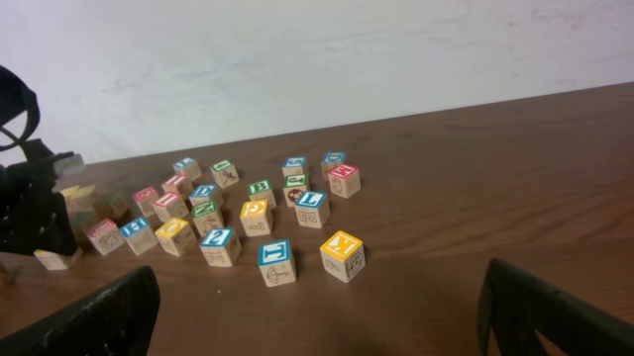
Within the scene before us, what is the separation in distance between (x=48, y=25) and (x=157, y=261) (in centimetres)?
48.0

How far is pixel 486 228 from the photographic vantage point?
32.4cm

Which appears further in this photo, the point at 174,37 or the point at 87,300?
the point at 174,37

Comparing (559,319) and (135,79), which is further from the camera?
(135,79)

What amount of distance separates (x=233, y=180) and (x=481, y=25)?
470 millimetres

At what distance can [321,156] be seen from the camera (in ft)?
1.716

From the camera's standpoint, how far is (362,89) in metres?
0.581

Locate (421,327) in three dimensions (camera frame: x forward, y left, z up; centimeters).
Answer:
(24.9, -8.4, -11.8)

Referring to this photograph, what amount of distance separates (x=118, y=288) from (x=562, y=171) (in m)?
0.461

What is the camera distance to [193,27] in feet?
1.759

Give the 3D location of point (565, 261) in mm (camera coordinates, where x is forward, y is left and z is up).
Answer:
(275, -218, -74)

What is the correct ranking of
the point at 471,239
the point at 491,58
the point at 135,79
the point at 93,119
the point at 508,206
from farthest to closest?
the point at 93,119, the point at 135,79, the point at 491,58, the point at 508,206, the point at 471,239

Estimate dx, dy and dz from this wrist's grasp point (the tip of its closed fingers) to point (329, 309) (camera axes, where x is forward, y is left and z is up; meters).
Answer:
(0.184, -0.014, -0.081)

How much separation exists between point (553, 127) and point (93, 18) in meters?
0.753

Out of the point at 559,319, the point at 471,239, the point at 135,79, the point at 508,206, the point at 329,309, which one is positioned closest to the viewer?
the point at 559,319

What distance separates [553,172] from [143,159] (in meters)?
0.690

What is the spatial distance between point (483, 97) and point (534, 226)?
0.338 m

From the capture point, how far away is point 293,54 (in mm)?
553

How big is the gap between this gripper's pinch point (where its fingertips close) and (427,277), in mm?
225

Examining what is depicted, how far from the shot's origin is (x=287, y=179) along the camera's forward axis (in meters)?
0.420

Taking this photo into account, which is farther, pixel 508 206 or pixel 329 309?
pixel 508 206

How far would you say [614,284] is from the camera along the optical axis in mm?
251

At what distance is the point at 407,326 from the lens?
252mm

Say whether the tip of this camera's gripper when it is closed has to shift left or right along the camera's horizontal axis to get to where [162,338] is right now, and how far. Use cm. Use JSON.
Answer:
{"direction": "left", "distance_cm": 13.4}

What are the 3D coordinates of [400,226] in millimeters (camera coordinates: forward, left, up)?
(349, -94, -55)

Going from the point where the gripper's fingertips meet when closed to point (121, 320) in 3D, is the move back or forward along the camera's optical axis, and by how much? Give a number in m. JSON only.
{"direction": "back", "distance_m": 0.018}

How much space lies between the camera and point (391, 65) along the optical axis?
0.557 metres
